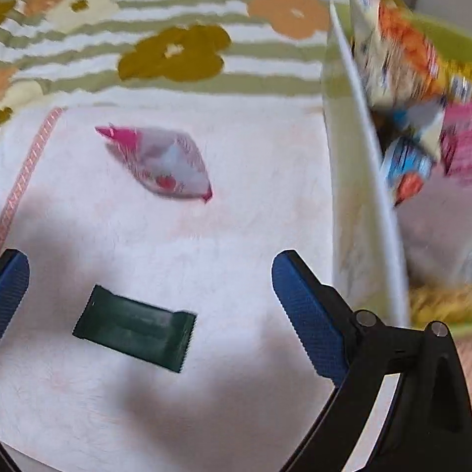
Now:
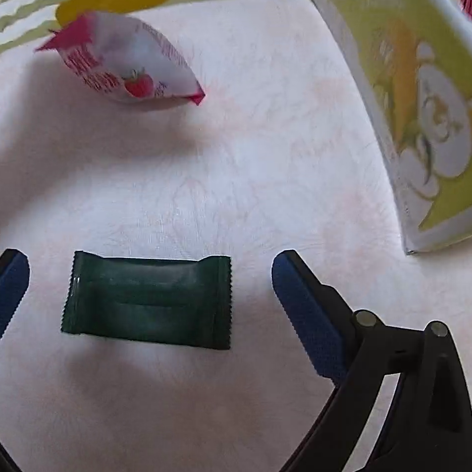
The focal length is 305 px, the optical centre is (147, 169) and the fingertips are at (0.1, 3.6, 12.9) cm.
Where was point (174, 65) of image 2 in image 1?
[194, 172]
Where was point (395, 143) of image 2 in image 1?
[340, 263]
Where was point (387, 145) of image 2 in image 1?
[337, 262]
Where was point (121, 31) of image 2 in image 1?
[159, 145]
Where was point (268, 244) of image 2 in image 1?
[224, 314]
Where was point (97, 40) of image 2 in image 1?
[141, 149]
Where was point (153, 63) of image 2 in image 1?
[178, 169]
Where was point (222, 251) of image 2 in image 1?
[192, 310]
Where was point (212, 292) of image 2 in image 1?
[178, 335]
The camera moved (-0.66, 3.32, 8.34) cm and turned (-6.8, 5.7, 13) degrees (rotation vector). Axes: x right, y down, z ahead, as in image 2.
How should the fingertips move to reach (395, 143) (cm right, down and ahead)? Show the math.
Match in image 1: (340, 263)
Lens distortion: too large to triangulate
Depth ≈ 14.1 cm
Right of the camera ≈ 15.3 cm
Down from the camera ≈ -1.6 cm
From the fingertips = (right, down, depth) − fingertips = (15.3, -1.6, 14.1) − (0.1, 3.6, 12.9) = (15.2, -5.2, 1.2) cm
Would the fingertips close on that exact spot? no
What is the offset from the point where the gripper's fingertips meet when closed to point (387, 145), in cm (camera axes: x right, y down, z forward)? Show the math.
Match in image 1: (337, 262)
Lens distortion: too large to triangulate
Depth ≈ 15.2 cm
Right of the camera ≈ 15.6 cm
Down from the camera ≈ -1.6 cm
From the fingertips = (right, down, depth) − fingertips = (15.6, -1.6, 15.2) − (0.1, 3.6, 12.9) = (15.5, -5.2, 2.3) cm
Would the fingertips close on that exact spot? no
